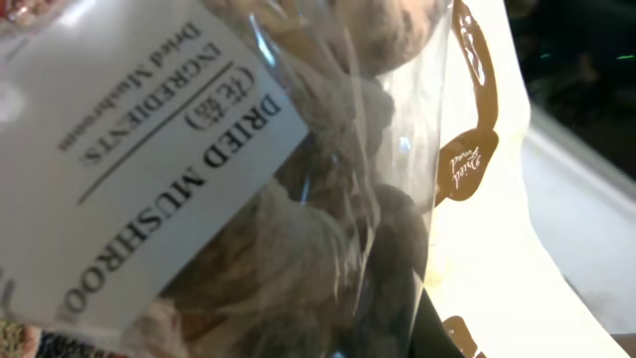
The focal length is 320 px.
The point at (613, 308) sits 74.8 centimeters from the camera.
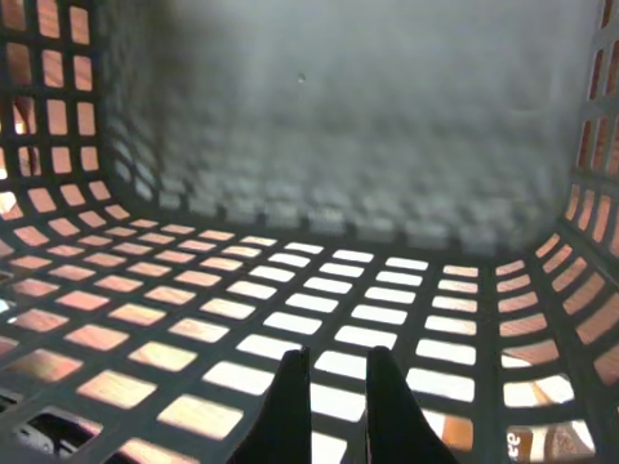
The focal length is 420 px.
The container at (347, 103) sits 28.3 centimeters from the camera.
